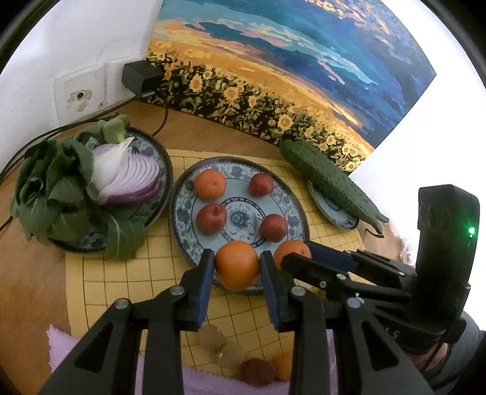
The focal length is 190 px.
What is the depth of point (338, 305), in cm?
6.8
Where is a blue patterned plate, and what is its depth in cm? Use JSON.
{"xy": [247, 211], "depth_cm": 22.9}
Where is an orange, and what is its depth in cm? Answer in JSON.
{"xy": [237, 262], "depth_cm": 11.2}
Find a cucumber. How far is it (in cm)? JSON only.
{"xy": [306, 158], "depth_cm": 26.7}
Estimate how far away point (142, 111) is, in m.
0.268
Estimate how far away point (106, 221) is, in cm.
12.9
